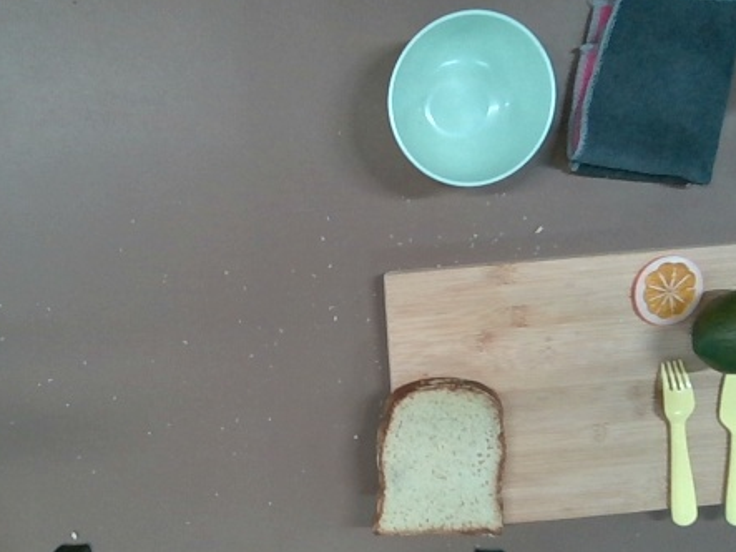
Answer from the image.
**How far from the camera would you say the slice at column 439, row 428 is? Measure in meters. Round it.**
about 0.54 metres

**How wide is the slice at column 439, row 428, so I know how far to open the claw? Measure in meters. Round it.**
about 0.11 metres

